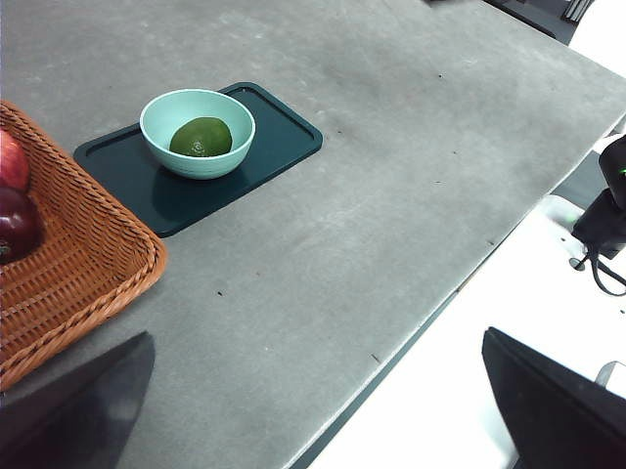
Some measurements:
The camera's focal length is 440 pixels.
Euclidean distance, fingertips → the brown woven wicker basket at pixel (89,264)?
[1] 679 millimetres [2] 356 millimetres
[2] 356 millimetres
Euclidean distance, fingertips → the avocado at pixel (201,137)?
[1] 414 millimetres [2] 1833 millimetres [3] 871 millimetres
[1] 414 millimetres
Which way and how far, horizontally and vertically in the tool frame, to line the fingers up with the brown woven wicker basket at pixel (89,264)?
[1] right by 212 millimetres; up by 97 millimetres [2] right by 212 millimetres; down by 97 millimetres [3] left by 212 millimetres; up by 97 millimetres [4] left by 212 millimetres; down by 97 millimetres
[4] left by 212 millimetres; down by 97 millimetres
